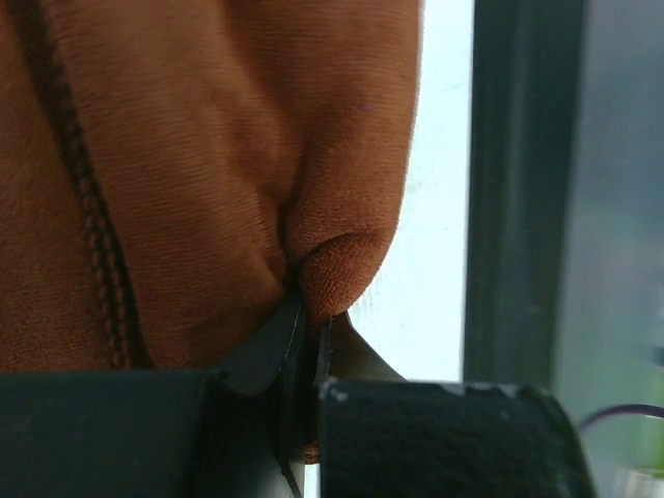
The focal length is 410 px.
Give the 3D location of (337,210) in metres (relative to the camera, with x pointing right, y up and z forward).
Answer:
(0.002, 0.013, 0.122)

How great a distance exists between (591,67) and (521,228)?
0.144 m

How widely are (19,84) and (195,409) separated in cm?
9.8

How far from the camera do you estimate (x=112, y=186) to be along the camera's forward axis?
3.98 inches

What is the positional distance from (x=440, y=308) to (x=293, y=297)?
0.115 m

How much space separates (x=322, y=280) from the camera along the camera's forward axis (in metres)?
0.126

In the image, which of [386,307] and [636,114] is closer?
[386,307]

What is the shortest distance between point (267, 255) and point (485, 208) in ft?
0.515

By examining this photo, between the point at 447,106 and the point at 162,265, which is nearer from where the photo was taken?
the point at 162,265

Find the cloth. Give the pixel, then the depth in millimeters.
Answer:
(209, 156), 108 millimeters

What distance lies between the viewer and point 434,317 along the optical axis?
220 mm

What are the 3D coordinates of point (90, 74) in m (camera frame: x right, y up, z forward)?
(-0.055, 0.041, 0.093)

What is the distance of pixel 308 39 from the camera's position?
0.112 metres

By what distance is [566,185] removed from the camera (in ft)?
1.000

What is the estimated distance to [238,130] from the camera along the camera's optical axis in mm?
114

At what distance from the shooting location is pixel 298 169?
0.125 metres

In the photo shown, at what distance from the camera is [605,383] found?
462mm
